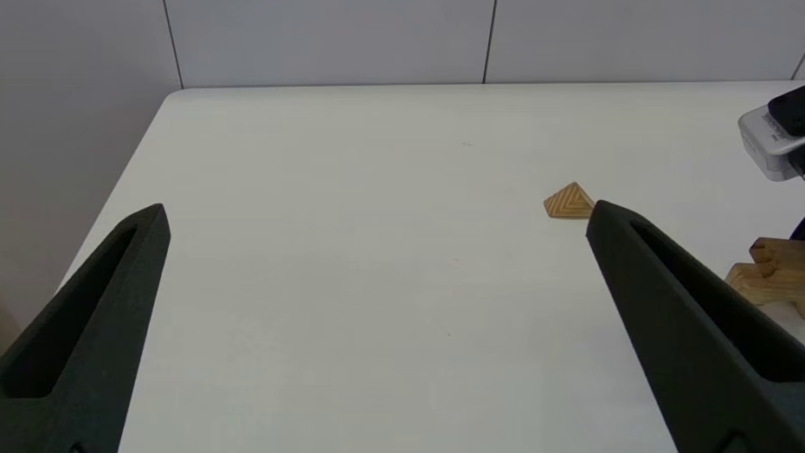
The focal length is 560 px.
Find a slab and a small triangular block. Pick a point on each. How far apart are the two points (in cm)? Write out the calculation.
Slab: pixel (792, 254), depth ≈ 39.0 cm
Small triangular block: pixel (568, 202), depth ≈ 51.2 cm
Offset in the image plane ≈ 12.0 cm
Depth offset = 51.2 - 39.0 = 12.2 cm
Distance = √(offset in the image plane² + depth offset²) = √(12.0² + 12.2²) = 17.1 cm
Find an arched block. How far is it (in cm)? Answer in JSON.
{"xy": [779, 293], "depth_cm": 39.7}
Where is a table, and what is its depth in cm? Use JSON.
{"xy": [346, 315], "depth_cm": 42.8}
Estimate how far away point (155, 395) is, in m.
0.375
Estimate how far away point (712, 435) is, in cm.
8.2
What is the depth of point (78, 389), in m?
0.073
